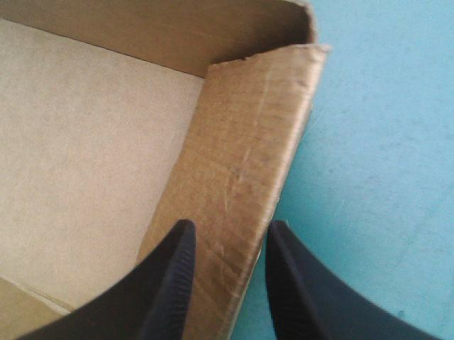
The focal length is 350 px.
Please report the distance between the fingertips and the box @ [152, 113].
Answer:
About 13.0 centimeters.
